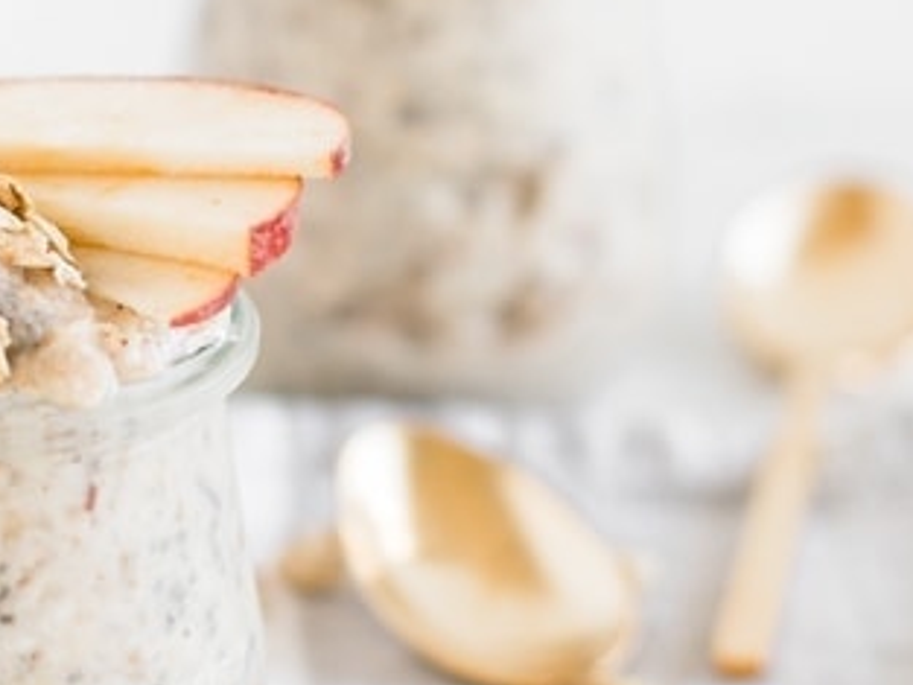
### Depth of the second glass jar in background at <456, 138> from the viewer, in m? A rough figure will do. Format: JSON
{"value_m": 0.81}

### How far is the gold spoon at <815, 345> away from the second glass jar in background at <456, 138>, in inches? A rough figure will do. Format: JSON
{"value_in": 3}

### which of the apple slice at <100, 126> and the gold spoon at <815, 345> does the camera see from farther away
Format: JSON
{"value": "gold spoon"}

